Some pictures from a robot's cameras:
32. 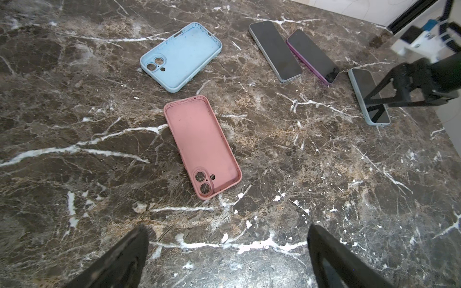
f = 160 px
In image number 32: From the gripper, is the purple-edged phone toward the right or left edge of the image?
right
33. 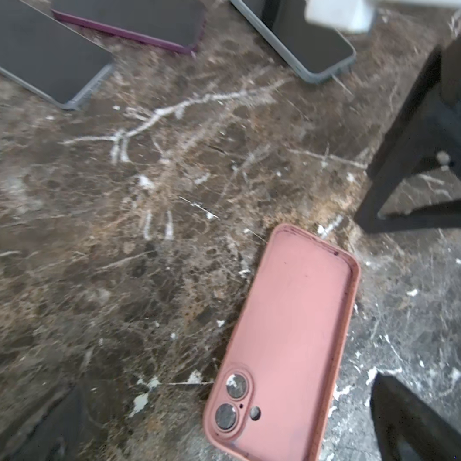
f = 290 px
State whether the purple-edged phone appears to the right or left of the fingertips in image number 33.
left
